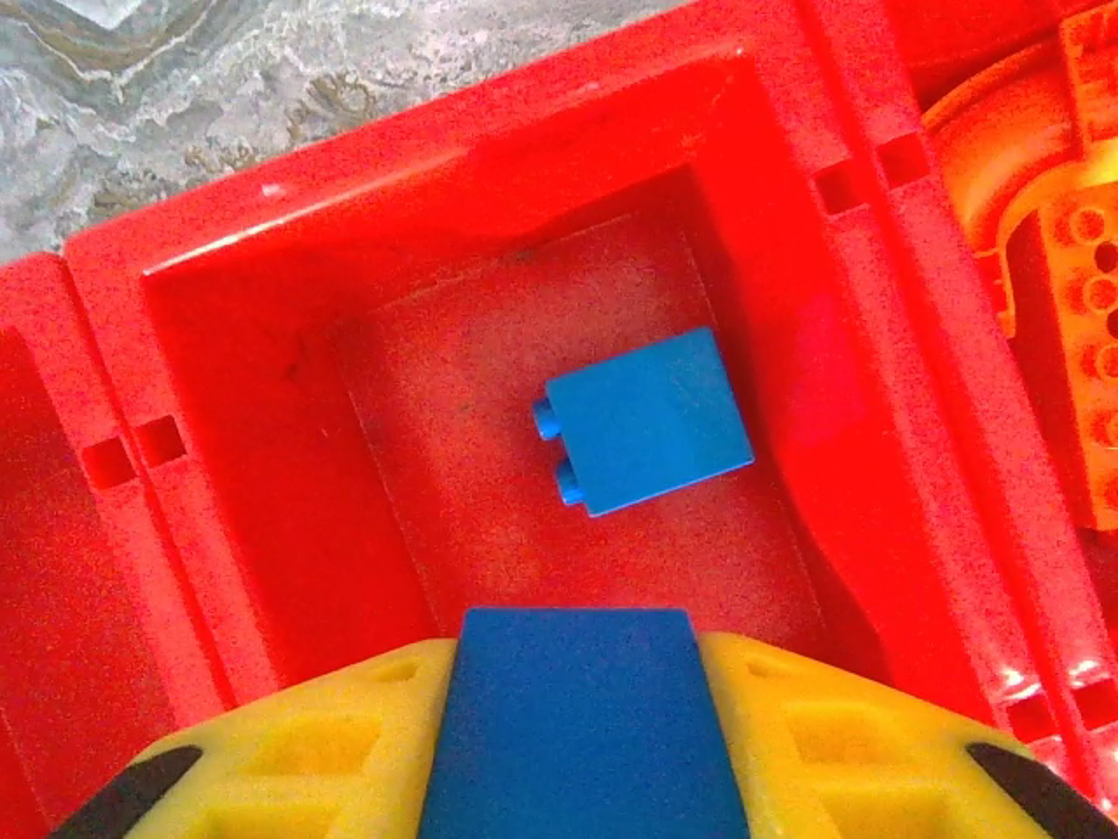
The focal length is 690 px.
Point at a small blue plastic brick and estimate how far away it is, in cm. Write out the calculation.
Location: (568, 691)
Edge pixels: (442, 723), (718, 723)
Apparent size = 718 - 442 = 276 px
Physical size ≈ 3.0 cm
Distance = focal length * physical size / apparent size = 690 * 3.0 / 276 = 7.5 cm
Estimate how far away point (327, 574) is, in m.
0.134
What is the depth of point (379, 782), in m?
0.059
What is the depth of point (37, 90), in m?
0.181
